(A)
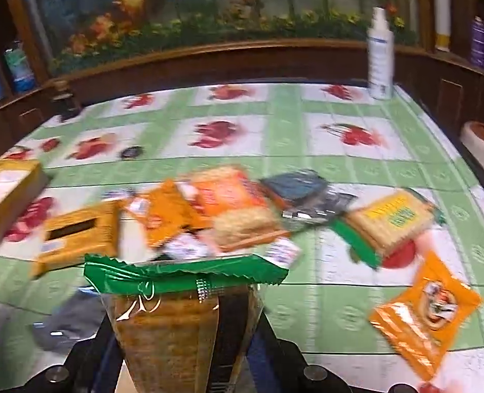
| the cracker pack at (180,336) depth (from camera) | 89 millimeters |
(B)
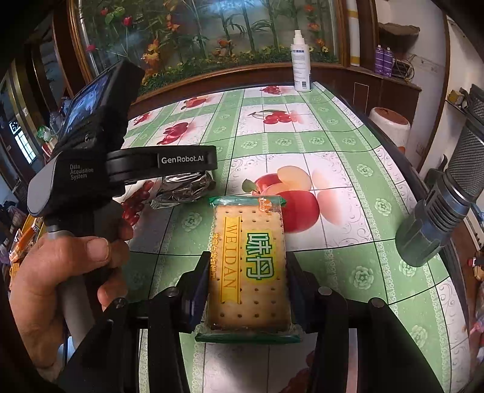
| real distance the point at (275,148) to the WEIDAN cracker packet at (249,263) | 180 millimeters |
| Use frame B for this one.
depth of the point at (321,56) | 810 millimeters |
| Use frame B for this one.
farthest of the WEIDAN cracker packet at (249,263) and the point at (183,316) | the WEIDAN cracker packet at (249,263) |
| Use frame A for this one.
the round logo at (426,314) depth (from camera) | 181 millimeters |
